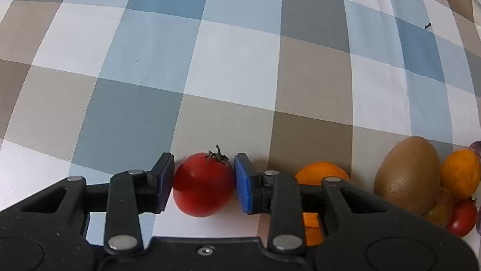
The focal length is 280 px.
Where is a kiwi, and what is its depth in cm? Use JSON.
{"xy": [407, 174], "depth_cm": 13.8}
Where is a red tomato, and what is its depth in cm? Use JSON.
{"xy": [203, 184], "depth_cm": 13.9}
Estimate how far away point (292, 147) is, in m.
0.184
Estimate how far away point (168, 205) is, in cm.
16.5
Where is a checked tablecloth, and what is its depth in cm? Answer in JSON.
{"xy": [166, 18], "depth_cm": 21.9}
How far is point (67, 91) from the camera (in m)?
0.191
